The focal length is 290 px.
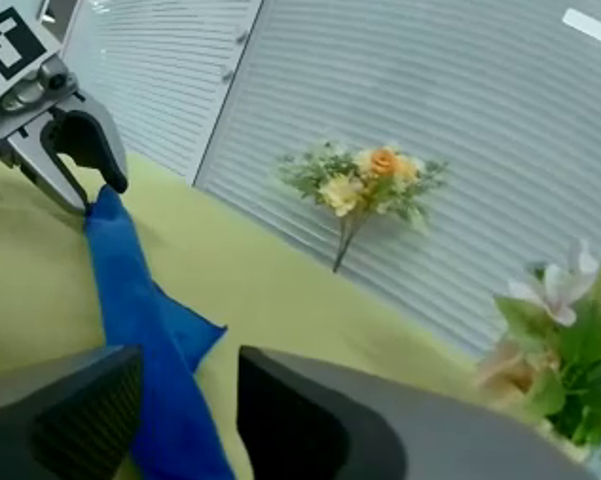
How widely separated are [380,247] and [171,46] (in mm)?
742

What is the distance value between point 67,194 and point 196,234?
199 millimetres

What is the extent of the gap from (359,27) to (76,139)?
1.769 feet

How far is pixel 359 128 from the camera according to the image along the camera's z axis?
0.51 metres

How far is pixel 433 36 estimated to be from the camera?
452 mm

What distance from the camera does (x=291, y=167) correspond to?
48.9cm

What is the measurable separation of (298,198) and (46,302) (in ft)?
1.55

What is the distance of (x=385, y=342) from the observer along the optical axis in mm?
363

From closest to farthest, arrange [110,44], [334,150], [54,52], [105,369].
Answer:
[105,369] → [54,52] → [334,150] → [110,44]

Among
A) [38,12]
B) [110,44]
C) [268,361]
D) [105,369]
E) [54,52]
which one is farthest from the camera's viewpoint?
[38,12]

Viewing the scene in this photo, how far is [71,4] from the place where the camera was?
3.925ft

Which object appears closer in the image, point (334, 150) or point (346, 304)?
point (346, 304)

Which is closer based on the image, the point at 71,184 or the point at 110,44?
the point at 71,184

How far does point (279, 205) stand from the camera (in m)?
0.58

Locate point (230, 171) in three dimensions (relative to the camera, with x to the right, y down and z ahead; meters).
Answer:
(-0.149, -0.151, 0.609)

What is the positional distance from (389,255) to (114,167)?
0.45m

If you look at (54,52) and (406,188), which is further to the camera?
(406,188)

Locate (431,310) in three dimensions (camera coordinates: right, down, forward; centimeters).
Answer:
(22.0, 11.6, 49.6)

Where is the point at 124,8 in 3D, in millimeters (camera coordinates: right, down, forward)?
(-579, -868, 707)

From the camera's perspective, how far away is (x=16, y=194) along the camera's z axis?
199 millimetres

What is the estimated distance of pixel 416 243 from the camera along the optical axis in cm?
50.2

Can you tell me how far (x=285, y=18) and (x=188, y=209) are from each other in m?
0.47

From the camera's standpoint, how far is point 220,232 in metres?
0.43
